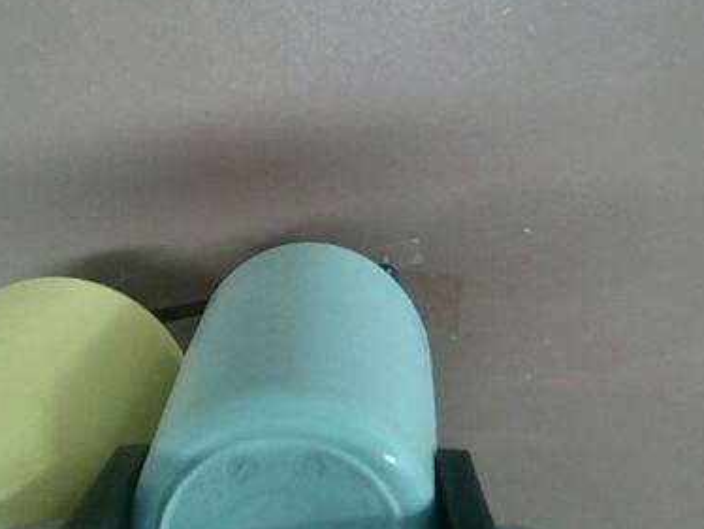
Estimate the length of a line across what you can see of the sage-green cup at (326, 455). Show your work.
Physical span: about 5.5 cm
Edges: (149, 455), (433, 455)
Span in pixels = 433 - 149 = 284 px
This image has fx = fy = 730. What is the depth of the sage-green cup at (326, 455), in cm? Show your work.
Depth = focal length * physical span / span in pixels = 730 * 5.5 / 284 = 14.1 cm
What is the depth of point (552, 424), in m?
0.30
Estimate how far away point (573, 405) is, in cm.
30.1
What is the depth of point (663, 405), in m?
0.30
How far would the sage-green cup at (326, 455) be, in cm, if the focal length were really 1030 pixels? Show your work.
Depth = focal length * physical span / span in pixels = 1030 * 5.5 / 284 = 19.9 cm
